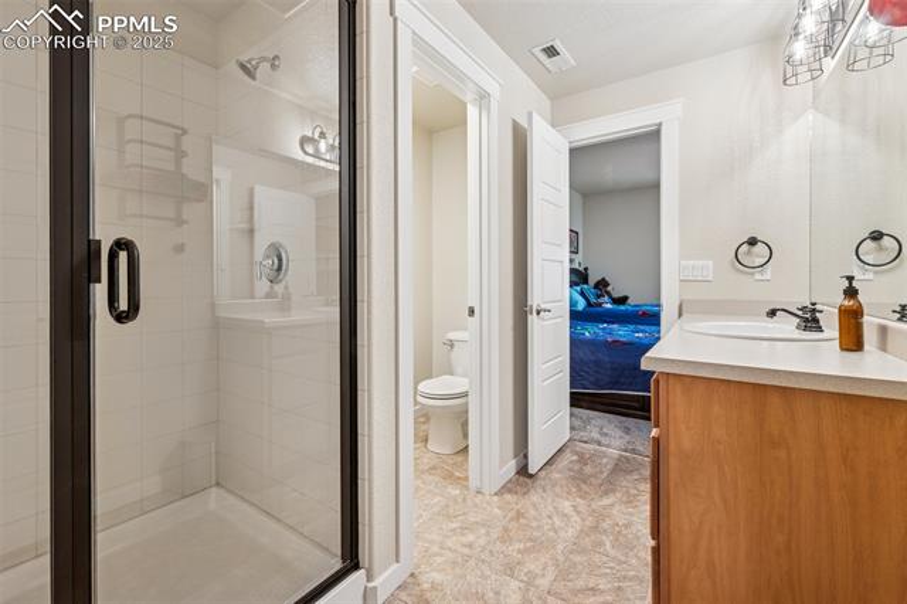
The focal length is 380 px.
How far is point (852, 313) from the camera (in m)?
1.095
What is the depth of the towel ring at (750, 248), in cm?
201.3
